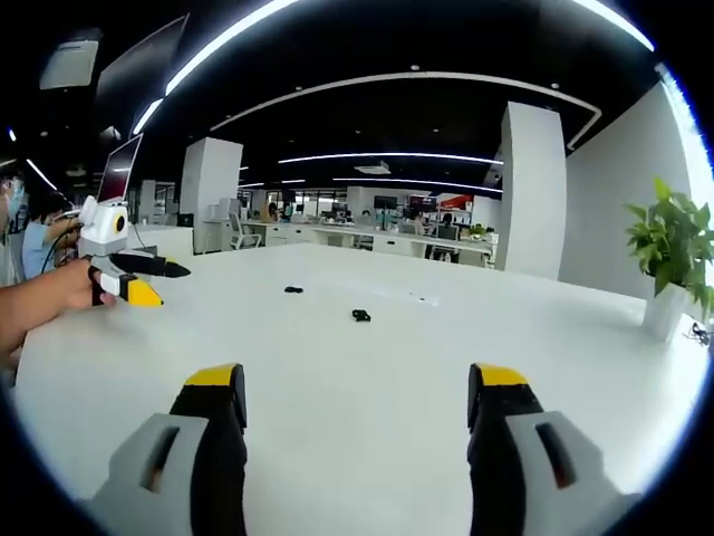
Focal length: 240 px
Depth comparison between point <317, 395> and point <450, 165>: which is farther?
Point <450, 165>, by depth.
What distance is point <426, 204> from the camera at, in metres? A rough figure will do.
4.7 m.
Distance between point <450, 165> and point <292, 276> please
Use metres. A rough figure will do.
Roughly 5.2 m in a straight line.
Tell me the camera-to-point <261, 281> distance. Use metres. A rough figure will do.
The depth is 0.5 m.
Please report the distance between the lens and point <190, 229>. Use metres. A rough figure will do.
It's 1.7 m away.
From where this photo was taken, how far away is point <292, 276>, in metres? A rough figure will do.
I'd estimate 0.5 m.
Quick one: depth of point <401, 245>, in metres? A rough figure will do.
The camera is 2.3 m from point <401, 245>.
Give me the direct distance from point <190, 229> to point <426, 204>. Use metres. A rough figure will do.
Approximately 4.3 m.
